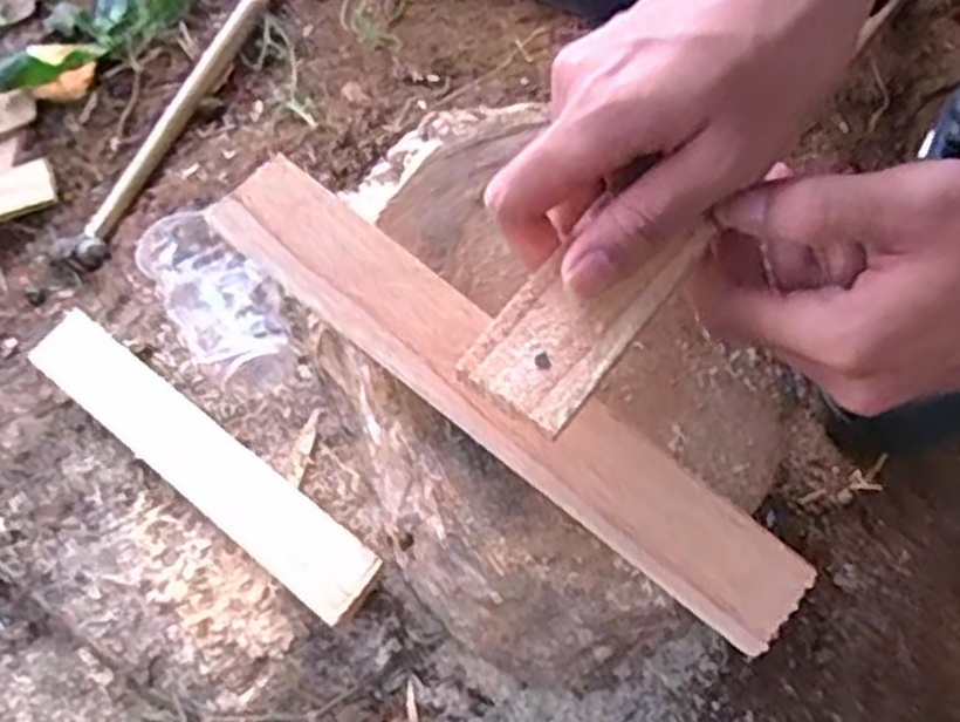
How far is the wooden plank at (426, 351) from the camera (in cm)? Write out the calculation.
Endpoints: (267, 160), (808, 588)
Physical size ~ 24.5 cm
Apparent size = sqrt((808 - 267)**2 + (588 - 160)**2) = 690 px
Focal length ~ 920 px
Distance = focal length * physical size / apparent size = 920 * 24.5 / 690 = 32.7 cm
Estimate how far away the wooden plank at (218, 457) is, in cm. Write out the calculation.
Endpoints: (55, 329), (361, 598)
Physical size ~ 21.3 cm
Apparent size = sqrt((361 - 55)**2 + (598 - 329)**2) = 407 px
Distance = focal length * physical size / apparent size = 920 * 21.3 / 407 = 48.1 cm
